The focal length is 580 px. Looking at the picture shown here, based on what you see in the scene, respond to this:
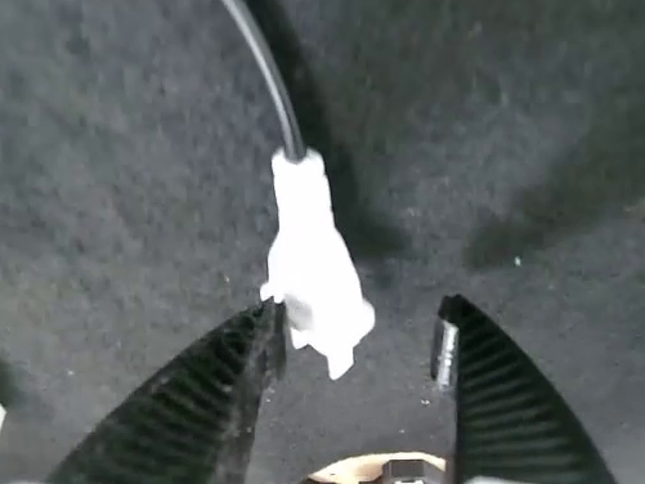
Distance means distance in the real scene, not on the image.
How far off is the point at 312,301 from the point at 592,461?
0.188 ft

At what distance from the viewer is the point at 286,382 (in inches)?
6.73

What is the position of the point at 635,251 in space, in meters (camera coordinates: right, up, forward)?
(0.064, -0.002, 0.120)

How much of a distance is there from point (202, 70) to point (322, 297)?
5.0 cm

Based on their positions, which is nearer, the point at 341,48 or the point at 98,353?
the point at 341,48

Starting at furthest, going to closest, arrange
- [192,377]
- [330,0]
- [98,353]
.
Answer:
[98,353], [192,377], [330,0]

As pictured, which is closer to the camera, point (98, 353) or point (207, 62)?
point (207, 62)

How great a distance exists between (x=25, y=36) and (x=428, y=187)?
0.231 feet

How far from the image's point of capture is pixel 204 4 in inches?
3.27

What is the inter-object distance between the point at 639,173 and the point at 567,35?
3.4cm

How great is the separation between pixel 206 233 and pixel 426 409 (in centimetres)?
9.9

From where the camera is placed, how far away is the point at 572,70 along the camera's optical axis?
0.089 meters

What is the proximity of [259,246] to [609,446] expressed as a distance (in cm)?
14.9

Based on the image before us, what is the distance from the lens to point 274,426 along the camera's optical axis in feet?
0.637

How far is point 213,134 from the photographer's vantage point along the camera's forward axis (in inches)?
3.99

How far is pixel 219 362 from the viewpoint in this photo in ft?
0.349

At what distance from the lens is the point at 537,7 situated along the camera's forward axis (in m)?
0.081

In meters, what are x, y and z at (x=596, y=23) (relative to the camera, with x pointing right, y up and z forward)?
(0.039, 0.031, 0.083)

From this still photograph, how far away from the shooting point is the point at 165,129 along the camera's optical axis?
10.1 cm

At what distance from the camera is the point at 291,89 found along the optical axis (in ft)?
0.307

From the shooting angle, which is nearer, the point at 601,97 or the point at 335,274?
the point at 601,97

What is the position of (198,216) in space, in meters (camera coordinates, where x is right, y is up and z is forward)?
(-0.025, 0.005, 0.118)

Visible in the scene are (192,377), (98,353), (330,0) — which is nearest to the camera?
(330,0)
